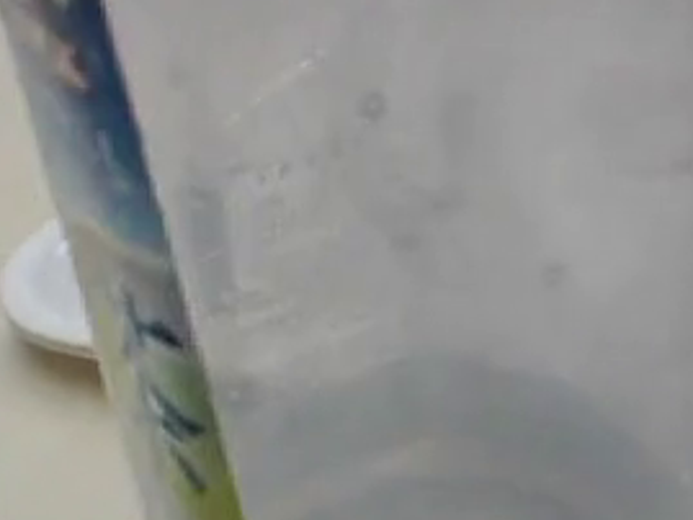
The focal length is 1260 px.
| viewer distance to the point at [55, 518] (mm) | 203 |
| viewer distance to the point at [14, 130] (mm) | 347 |
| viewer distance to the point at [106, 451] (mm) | 217 |
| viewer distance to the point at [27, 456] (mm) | 218 |
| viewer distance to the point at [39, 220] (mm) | 298 |
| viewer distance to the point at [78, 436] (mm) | 221 |
